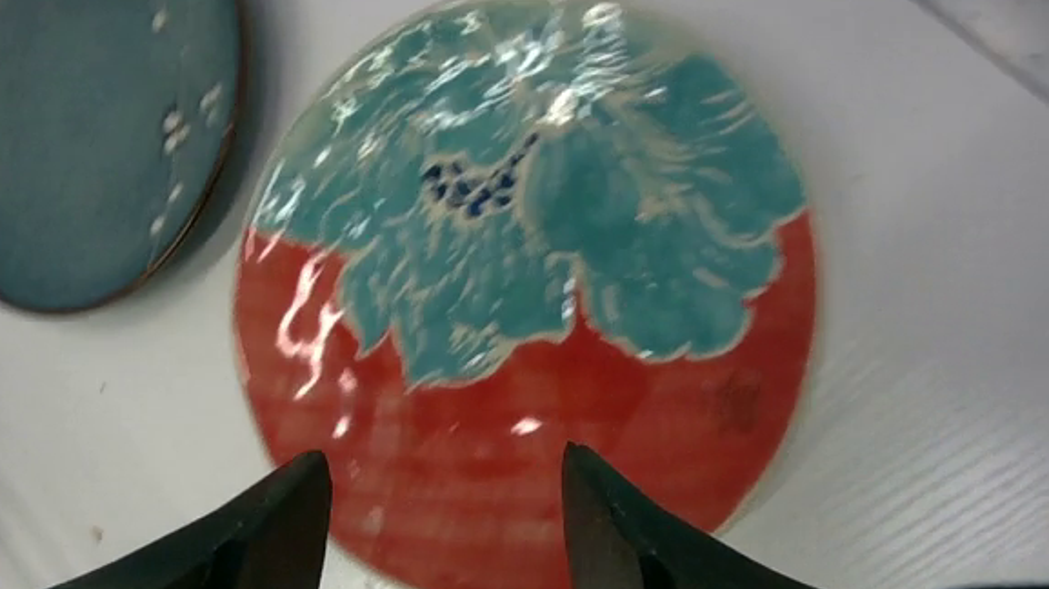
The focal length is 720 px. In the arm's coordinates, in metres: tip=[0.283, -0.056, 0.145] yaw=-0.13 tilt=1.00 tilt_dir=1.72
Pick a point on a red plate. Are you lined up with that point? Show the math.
Red plate: at (651, 402)
Going straight down, the gripper lands at: (589, 445)
Error right in the picture ≈ 0.024 m
Error up in the picture ≈ 0.014 m
Picture right, in the arm's axes = (cos(yaw), sin(yaw)) = (cos(-0.13), sin(-0.13)) = (0.992, -0.130)
Picture up, in the arm's axes = (-sin(yaw), cos(yaw)) = (0.130, 0.992)
Move = error right * picture right + error up * picture up = 0.024 * (0.992, -0.130) + 0.014 * (0.130, 0.992) = (0.026, 0.011) m
New position = tip + move = (0.283, -0.056) + (0.026, 0.011) = (0.309, -0.045) m
Length of the move = sqrt(0.026^2 + 0.011^2) = 0.028 m
Lined up (within 0.02 m)? 0.028 >= 0.02, so no
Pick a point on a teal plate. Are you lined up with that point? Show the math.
Teal plate: at (77, 111)
Going straight down, the gripper lands at: (589, 445)
Error right in the picture ≈ -0.247 m
Error up in the picture ≈ 0.162 m
Picture right, in the arm's axes = (cos(yaw), sin(yaw)) = (cos(-0.13), sin(-0.13)) = (0.992, -0.130)
Picture up, in the arm's axes = (-sin(yaw), cos(yaw)) = (0.130, 0.992)
Move = error right * picture right + error up * picture up = -0.247 * (0.992, -0.130) + 0.162 * (0.130, 0.992) = (-0.224, 0.193) m
New position = tip + move = (0.283, -0.056) + (-0.224, 0.193) = (0.059, 0.137) m
Length of the move = sqrt((-0.224)^2 + 0.193^2) = 0.296 m
Lined up (within 0.02 m)? 0.296 >= 0.02, so no
